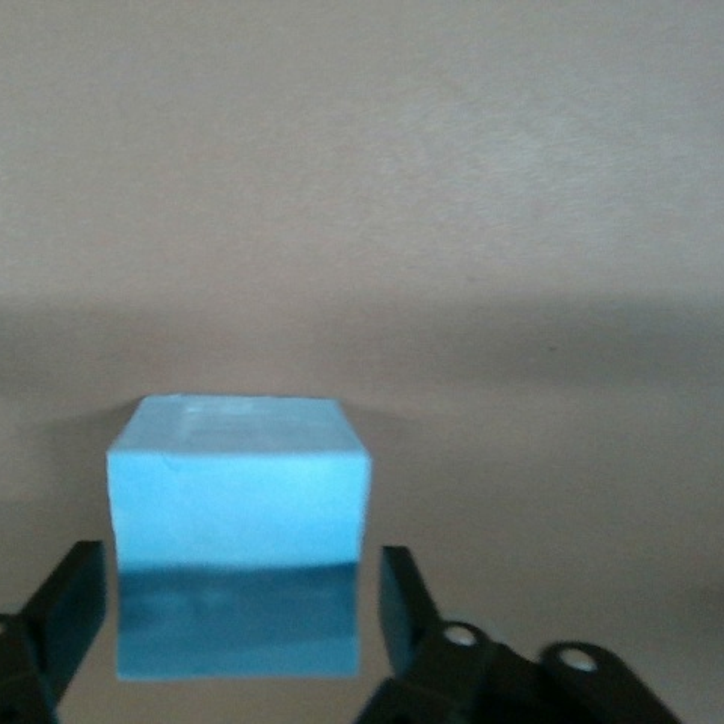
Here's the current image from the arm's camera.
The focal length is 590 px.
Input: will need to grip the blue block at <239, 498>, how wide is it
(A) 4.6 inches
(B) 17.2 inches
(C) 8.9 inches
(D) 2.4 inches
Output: D
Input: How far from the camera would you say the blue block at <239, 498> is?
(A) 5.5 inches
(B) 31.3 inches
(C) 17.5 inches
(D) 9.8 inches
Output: A
